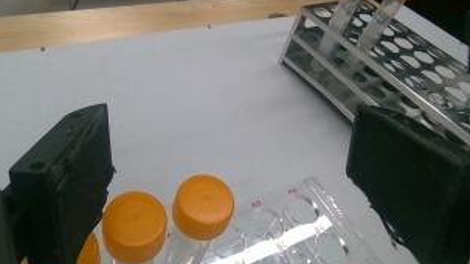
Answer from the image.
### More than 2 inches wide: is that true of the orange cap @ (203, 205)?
No

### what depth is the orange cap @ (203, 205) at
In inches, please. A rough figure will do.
4

